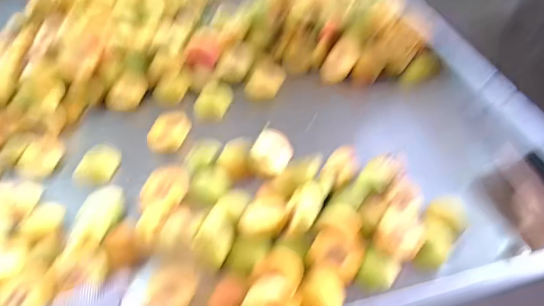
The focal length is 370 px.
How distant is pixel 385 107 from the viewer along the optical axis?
28.58 inches

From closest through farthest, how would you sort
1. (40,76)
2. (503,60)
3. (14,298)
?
1. (14,298)
2. (40,76)
3. (503,60)

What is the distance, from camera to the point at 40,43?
30.17 inches

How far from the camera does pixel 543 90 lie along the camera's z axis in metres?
1.24

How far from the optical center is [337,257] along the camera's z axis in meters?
0.46

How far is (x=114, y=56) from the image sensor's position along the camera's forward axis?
2.304ft

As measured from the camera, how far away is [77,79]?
669 mm

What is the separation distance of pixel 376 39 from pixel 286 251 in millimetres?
453

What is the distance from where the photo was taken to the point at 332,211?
485 millimetres

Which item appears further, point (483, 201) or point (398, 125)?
point (398, 125)

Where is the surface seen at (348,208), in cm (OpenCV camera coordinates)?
(10.0, 7.3, 48.5)

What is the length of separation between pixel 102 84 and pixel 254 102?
279 millimetres

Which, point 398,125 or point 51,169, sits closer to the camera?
point 51,169

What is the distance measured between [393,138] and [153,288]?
491 millimetres

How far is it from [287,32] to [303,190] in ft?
1.26

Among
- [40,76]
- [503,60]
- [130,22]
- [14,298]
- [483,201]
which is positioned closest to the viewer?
[14,298]

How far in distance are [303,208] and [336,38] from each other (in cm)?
39.7

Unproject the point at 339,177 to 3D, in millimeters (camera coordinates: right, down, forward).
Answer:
(97, 35, 533)

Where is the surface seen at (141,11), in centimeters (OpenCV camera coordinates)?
(-29.2, -31.6, 83.3)

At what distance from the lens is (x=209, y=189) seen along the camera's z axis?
1.796 feet

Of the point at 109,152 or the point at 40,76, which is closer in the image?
the point at 109,152

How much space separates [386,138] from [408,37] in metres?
0.19

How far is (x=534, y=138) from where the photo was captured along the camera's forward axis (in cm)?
56.8
